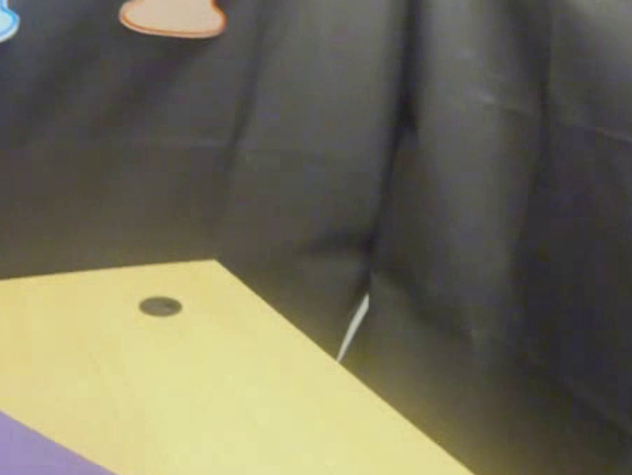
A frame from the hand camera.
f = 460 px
1. How far is the tabletop @ (x=201, y=389) from where the picture was taken?
about 35.2cm
2. How far off is the spot at pixel (x=247, y=178) from whoever took this picture?
about 68.2cm
3. How far away from the viewer does the spot at pixel (x=225, y=388) sit?
about 36.1cm
4. distance camera the spot at pixel (x=544, y=412)
about 53.0cm
5. Roughly how far is the spot at pixel (x=247, y=178) from the tabletop @ (x=201, y=389) in the actual scene?
about 41.4cm
6. If I drew a straight line from the spot at pixel (x=383, y=169) to the spot at pixel (x=341, y=157), how long would it be?
about 7.2cm
